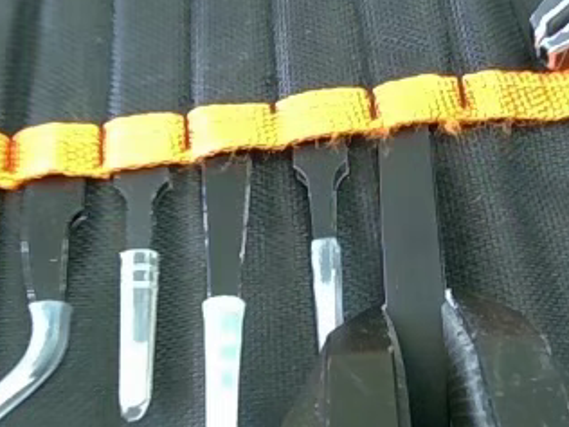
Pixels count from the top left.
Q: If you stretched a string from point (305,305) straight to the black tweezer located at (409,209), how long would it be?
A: Just about 0.9in.
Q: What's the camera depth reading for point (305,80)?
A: Roughly 5.1in.
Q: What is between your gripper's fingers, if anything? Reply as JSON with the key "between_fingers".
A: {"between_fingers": "flat black tool"}
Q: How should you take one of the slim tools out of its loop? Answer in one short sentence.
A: Grip it gently by its flat body and slide it straight out along its length so the loop doesn't snag.
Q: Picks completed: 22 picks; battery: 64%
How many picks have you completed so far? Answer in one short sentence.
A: I have completed 22 picks so far.
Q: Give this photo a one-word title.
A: Tweezers
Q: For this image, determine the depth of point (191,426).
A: I'd say 4.2in.
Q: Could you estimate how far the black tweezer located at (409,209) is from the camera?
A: The depth is 4.3in.
